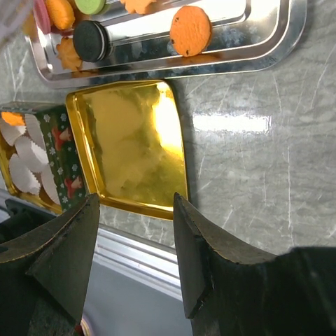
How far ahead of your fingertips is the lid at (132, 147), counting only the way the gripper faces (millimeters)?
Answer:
Something like 172 millimeters.
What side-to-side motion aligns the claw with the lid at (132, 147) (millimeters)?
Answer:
About 12 millimeters to the left, I think.
